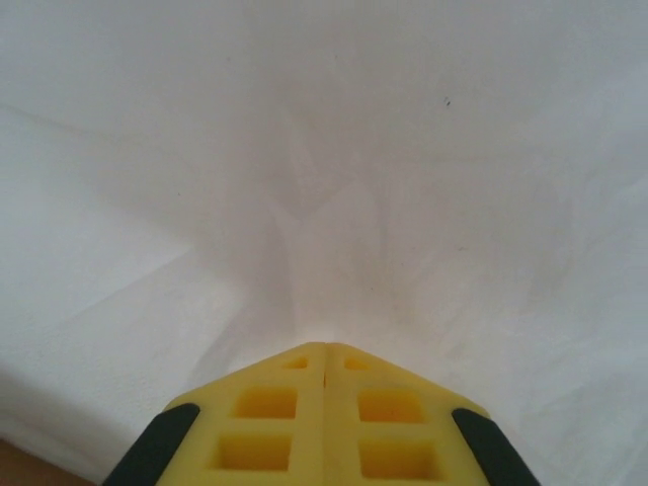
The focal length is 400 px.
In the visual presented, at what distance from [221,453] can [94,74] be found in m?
0.096

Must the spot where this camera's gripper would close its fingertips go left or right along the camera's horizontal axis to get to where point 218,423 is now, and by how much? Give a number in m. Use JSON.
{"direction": "left", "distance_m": 0.017}

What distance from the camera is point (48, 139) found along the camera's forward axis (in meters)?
0.103

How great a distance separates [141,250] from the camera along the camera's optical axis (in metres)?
0.109

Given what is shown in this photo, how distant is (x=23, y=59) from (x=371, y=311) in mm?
110

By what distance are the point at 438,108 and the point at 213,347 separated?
0.294 feet

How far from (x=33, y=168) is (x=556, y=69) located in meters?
0.133

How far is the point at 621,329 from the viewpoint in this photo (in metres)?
0.096

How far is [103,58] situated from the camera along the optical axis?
0.329 feet

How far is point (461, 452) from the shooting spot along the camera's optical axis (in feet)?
0.174

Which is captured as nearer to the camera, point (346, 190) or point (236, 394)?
point (236, 394)

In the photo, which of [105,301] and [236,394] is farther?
[105,301]

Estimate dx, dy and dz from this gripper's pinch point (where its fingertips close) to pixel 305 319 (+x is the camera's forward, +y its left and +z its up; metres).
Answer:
(0.018, 0.006, 0.007)

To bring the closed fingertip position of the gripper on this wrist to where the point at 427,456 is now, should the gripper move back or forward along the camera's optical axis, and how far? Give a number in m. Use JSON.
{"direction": "back", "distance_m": 0.038}

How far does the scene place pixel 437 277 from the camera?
0.103 m

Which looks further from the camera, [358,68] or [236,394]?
[358,68]

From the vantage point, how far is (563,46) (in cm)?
9.0

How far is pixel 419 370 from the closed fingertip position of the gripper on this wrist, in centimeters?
2.8

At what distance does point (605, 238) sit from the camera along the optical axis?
0.306 ft

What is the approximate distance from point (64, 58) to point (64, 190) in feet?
0.110

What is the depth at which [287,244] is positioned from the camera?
0.362 ft

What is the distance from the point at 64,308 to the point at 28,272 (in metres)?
0.013

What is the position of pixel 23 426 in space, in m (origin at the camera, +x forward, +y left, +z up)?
(0.123, 0.094, -0.058)

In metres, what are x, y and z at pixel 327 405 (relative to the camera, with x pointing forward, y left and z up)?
(0.064, -0.001, -0.027)

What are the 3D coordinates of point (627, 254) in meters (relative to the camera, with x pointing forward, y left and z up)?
(0.092, -0.072, -0.003)
